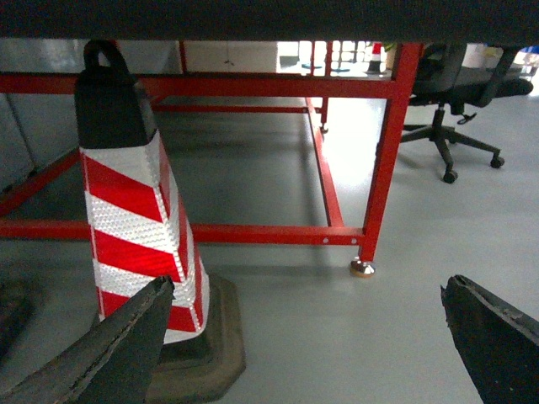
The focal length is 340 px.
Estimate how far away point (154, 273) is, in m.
0.630
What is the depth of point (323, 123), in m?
2.177
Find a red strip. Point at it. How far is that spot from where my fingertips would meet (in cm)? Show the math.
Where the fingertips would meet: pixel (305, 286), depth ≈ 10.1 cm
Red strip: pixel (109, 185), depth ≈ 55.3 cm
Ahead = object depth - fingertip depth = 55.3 - 10.1 = 45.2 cm
Right of the fingertips ≈ -28.1 cm
Down from the fingertips ≈ -6.3 cm
Distance = sqrt(ahead^2 + right^2 + down^2) = sqrt(45.2^2 + (-28.1)^2 + (-6.3)^2) = 53.6 cm
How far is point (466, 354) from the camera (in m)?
0.090
